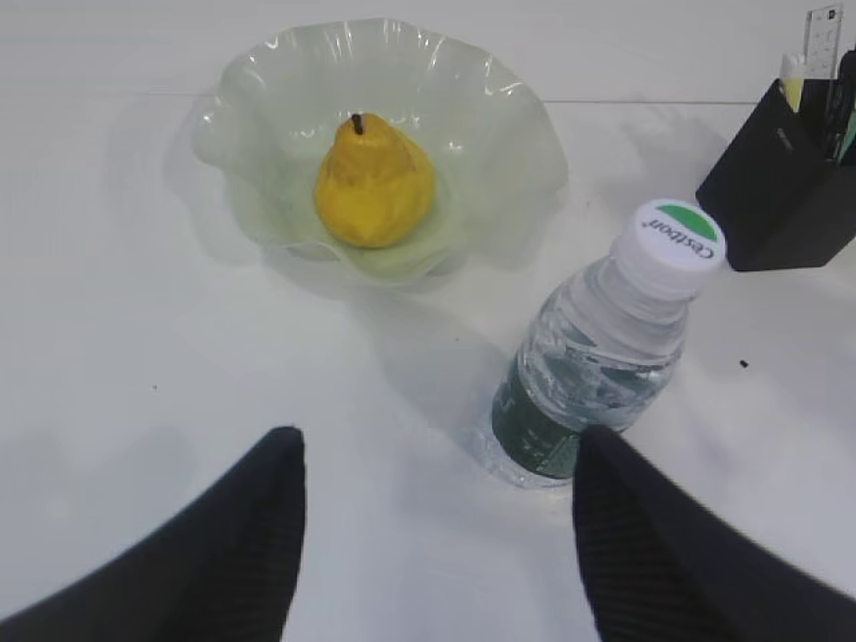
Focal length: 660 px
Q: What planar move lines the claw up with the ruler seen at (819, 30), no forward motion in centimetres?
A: Right by 22.4 cm, then up by 8.3 cm
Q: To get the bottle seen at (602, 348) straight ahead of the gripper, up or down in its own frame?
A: Down
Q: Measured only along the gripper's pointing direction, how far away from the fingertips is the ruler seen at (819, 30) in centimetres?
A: Approximately 32.2 cm
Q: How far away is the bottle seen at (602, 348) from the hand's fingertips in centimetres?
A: Approximately 13.8 cm
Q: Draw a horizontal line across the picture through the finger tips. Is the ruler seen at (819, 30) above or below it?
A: Above
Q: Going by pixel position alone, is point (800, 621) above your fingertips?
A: No
